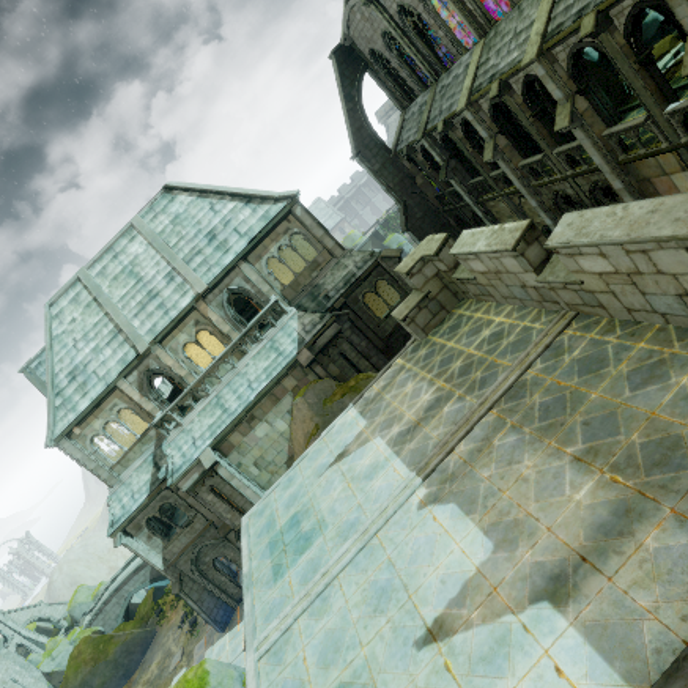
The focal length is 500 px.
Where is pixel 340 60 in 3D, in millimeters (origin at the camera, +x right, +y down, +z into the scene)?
(-268, -19711, 34490)

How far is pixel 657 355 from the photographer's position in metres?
7.09

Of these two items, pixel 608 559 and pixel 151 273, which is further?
pixel 151 273

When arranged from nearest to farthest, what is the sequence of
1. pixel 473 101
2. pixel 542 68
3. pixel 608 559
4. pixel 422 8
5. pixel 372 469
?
pixel 608 559 → pixel 372 469 → pixel 542 68 → pixel 473 101 → pixel 422 8

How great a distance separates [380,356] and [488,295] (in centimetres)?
1544

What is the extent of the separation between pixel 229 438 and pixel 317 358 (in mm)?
6063

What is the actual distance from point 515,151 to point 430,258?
1609 centimetres

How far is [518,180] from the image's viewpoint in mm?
26145

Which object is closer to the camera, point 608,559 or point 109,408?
point 608,559

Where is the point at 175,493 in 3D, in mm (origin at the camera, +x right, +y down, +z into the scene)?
(-9195, 8089, 27472)

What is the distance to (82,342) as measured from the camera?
28370mm

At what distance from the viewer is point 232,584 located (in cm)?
2951

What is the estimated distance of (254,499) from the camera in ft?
84.4

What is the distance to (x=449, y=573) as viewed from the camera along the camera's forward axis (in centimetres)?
702

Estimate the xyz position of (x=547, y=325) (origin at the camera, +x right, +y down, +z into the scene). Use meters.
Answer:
(3.88, -0.38, 9.71)

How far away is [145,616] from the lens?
131ft

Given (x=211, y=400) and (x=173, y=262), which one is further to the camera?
(x=173, y=262)

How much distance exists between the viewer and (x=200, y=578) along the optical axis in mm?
28816

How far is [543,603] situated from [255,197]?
1033 inches

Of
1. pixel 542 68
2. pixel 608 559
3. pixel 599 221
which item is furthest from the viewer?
pixel 542 68

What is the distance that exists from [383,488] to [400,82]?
33.7 meters

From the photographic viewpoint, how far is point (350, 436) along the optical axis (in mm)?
12689

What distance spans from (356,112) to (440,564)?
34.1 meters
